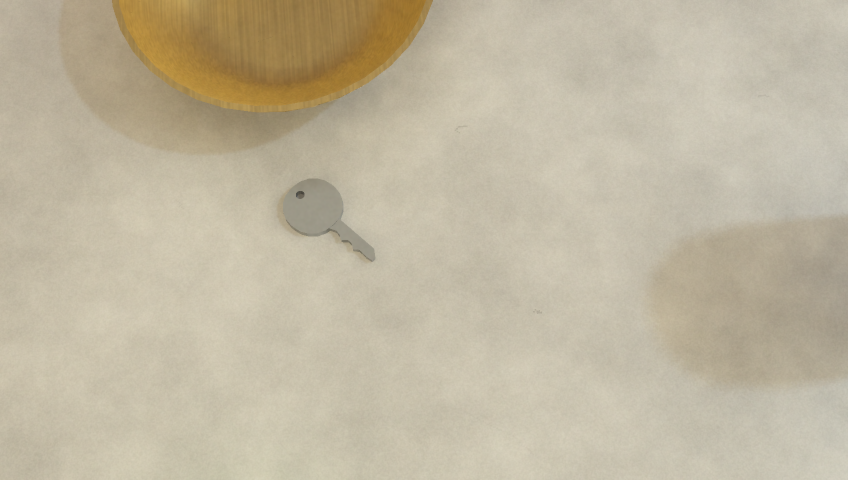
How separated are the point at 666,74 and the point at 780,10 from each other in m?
0.068

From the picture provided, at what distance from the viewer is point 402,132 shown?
0.480m

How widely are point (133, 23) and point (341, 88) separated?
98mm

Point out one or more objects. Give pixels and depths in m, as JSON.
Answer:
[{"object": "key", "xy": [321, 214], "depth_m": 0.461}]

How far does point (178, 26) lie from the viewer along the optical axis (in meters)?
0.488

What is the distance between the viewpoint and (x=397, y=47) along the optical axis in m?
0.460

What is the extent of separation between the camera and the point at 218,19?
49.8cm

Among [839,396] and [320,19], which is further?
[320,19]

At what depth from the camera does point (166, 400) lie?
434mm

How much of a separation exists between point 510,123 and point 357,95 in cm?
7.3

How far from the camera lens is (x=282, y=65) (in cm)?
48.8

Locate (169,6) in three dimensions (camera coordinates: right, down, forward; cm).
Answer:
(-12.0, -11.0, 48.9)

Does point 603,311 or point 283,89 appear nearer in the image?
point 603,311

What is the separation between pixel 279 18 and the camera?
498 mm

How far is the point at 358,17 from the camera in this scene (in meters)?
0.498

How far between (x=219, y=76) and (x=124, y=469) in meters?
0.180

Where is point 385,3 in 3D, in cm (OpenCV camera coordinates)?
(-1.8, -11.2, 49.3)
